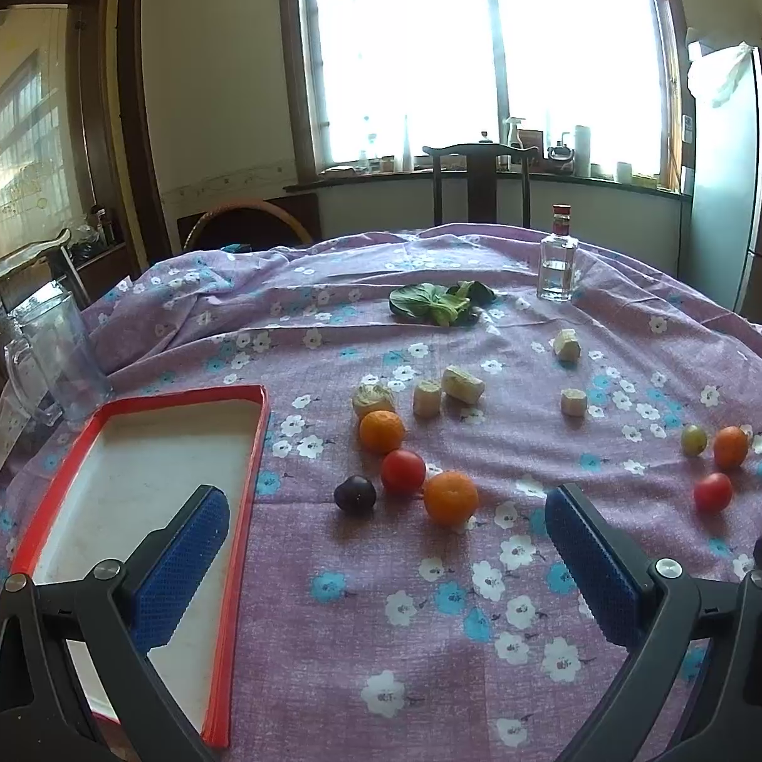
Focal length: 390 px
Does the orange located at (449, 494) measure less than 7 cm from side to side?
Options: No | Yes
Yes
I want the one farther from the camera, the red-rimmed white tray or the orange located at (449, 494).
Options: the orange | the red-rimmed white tray
the red-rimmed white tray
Does the red tomato located at (404, 472) measure less than 1 cm from side to side?
Options: No | Yes
No
